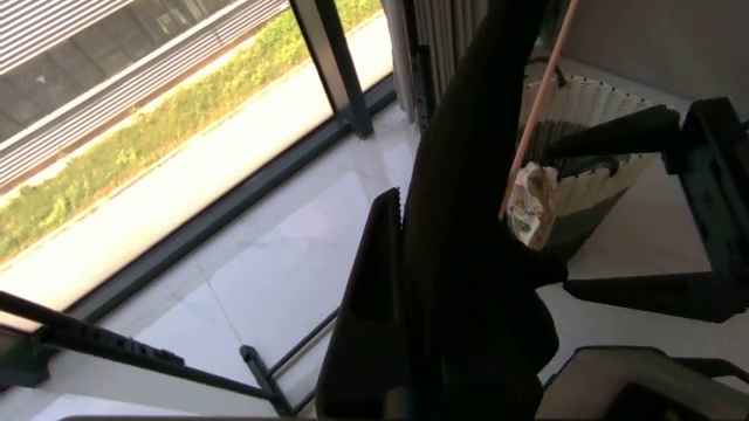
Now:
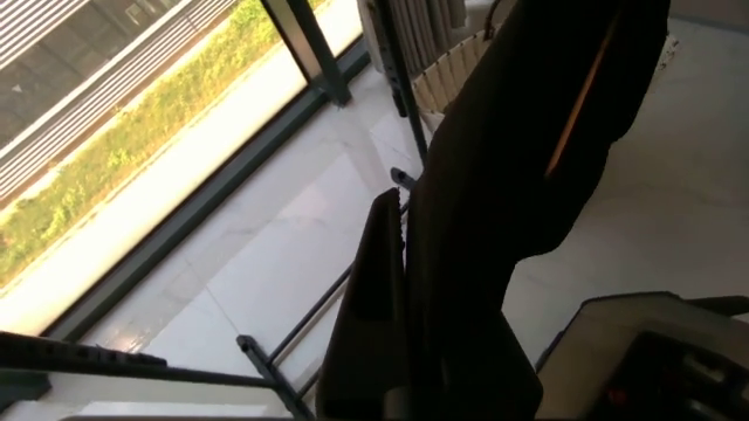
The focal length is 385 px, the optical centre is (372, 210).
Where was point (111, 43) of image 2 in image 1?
[139, 47]
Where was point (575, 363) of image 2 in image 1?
[564, 405]
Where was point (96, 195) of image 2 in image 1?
[100, 191]
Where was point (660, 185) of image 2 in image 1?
[651, 246]
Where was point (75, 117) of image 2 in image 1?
[92, 112]
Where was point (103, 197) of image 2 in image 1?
[107, 192]
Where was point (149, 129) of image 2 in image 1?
[162, 132]
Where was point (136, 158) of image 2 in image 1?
[145, 159]
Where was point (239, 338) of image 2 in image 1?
[242, 348]
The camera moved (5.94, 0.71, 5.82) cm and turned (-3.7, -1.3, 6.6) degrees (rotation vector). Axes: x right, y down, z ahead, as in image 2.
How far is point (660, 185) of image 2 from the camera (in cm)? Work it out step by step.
Match in image 1: (651, 246)
Lens distortion: small
With the camera's turn undone = (651, 246) rotated by (3.7, 1.3, -6.6) degrees = (665, 188)
Parallax in x = 665 − 660 = 5 px, too small to triangulate
Estimated depth ≈ 97.3 cm
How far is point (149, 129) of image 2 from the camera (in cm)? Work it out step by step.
Match in image 1: (162, 132)
Lens distortion: small
With the camera's turn undone = (162, 132) rotated by (3.7, 1.3, -6.6) degrees = (162, 131)
Parallax in x = 162 − 149 = 13 px
Pixels from centre = 162 − 372 = -210 px
Depth = (focal length × move right − pixels from centre × move ahead) / parallax = (385 × 5.94 − (-210) × 5.82) / 13 = (2286.9 − (-1222.2)) / 13 = 3509.1 / 13 = 269.9 cm
